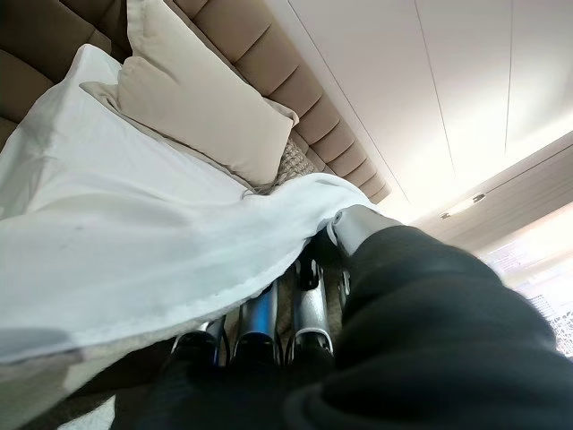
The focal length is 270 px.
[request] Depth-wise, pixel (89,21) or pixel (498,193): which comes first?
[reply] pixel (89,21)
